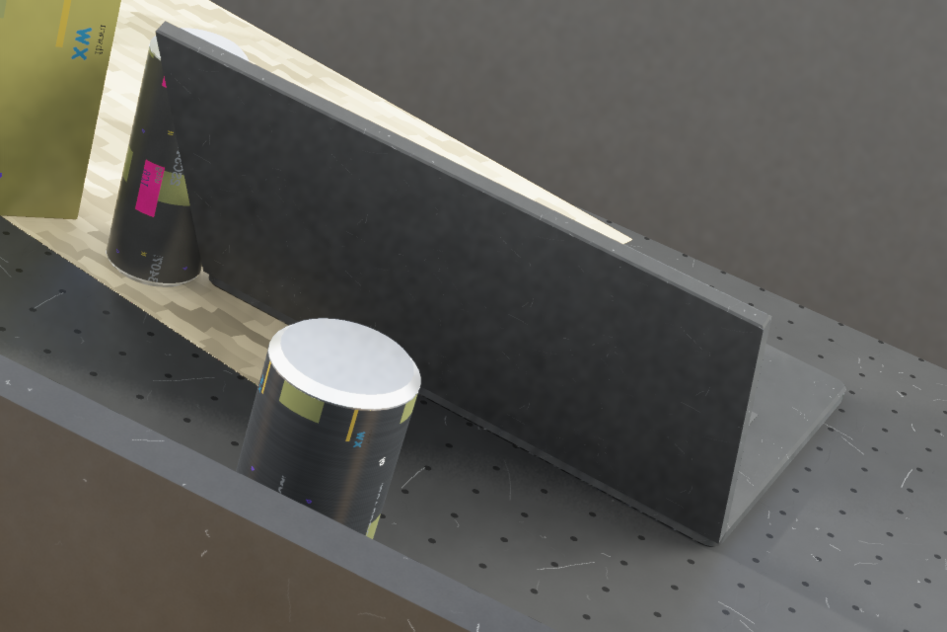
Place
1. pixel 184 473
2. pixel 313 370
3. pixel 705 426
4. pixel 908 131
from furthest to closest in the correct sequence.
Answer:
pixel 908 131
pixel 705 426
pixel 313 370
pixel 184 473

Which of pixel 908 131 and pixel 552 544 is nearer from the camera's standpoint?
pixel 552 544

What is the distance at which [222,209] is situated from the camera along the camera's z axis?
1.048 m

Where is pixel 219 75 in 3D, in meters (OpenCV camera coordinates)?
(-0.119, -0.113, 0.948)

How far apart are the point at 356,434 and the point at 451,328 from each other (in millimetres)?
182

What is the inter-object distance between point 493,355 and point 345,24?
79.2 cm

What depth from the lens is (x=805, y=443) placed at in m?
1.140

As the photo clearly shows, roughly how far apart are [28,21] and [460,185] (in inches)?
11.58

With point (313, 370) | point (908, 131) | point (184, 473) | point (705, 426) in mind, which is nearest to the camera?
point (184, 473)

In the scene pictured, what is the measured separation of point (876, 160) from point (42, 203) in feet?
2.411

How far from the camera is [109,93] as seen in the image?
1291mm

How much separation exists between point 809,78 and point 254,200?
699 mm

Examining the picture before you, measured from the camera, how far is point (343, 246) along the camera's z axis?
1.005 meters

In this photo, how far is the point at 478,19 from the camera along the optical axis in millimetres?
1687

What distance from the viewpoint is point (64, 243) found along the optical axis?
43.83 inches

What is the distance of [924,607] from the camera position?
3.395 feet

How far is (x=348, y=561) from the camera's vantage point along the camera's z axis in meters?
0.627

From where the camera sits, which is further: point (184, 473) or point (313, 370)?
point (313, 370)

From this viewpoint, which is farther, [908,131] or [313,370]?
[908,131]

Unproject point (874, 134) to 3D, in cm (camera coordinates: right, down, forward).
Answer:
(31.6, -14.3, 159.1)

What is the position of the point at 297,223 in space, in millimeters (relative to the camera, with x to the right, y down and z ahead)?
(-88, -46, 1014)

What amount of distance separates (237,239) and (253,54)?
0.373 m

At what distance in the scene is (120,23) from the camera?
1391mm
